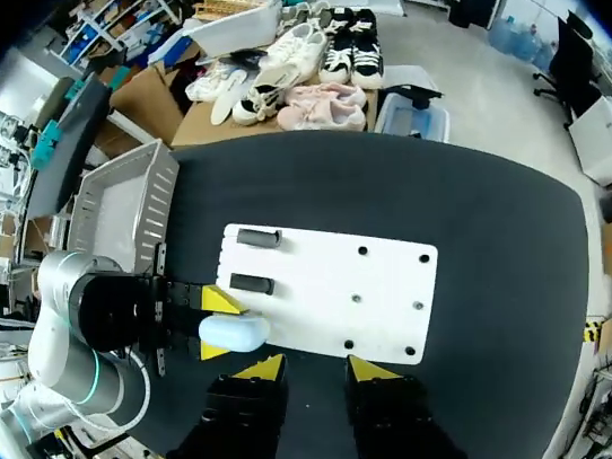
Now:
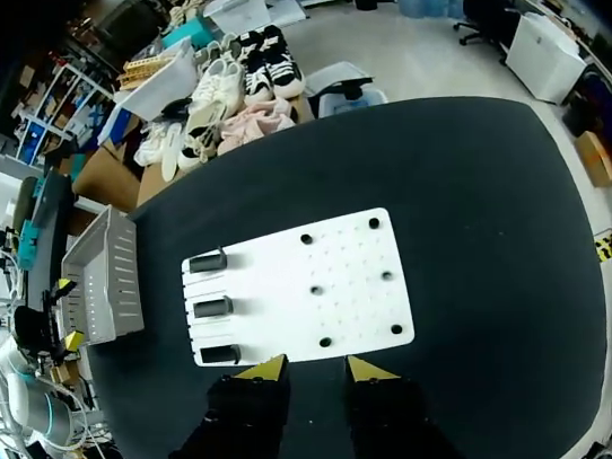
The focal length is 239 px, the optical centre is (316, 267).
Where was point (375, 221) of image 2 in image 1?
[426, 257]
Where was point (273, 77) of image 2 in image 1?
[357, 63]
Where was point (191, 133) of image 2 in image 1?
[257, 88]
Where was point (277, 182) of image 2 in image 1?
[348, 183]
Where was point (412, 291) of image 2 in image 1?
[433, 325]
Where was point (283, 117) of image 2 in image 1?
[357, 108]
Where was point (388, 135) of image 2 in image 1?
[459, 181]
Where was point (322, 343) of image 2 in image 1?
[346, 344]
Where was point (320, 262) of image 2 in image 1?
[367, 275]
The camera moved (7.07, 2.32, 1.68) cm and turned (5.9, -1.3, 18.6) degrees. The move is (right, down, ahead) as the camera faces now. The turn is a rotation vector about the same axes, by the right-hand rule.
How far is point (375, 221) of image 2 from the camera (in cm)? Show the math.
In image 1: (426, 257)
Lens distortion: too large to triangulate
Estimated depth: about 26.1 cm
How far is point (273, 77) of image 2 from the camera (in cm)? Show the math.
In image 1: (357, 63)
Lens distortion: too large to triangulate
Estimated depth: about 57.4 cm
